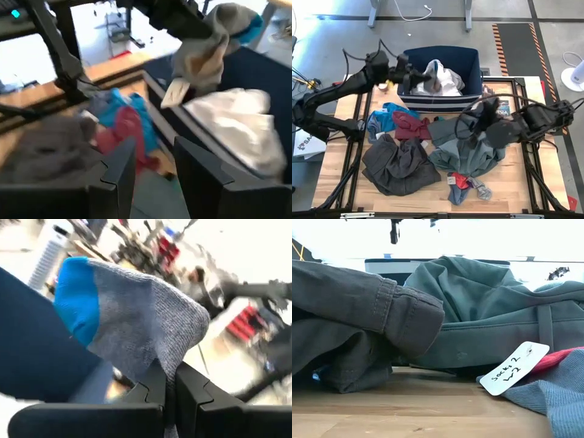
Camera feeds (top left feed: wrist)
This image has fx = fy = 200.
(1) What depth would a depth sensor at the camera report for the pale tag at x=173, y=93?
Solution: approximately 26.7 centimetres
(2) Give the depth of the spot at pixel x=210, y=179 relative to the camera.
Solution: approximately 6.5 centimetres
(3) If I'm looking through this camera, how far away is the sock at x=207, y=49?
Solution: approximately 24.0 centimetres
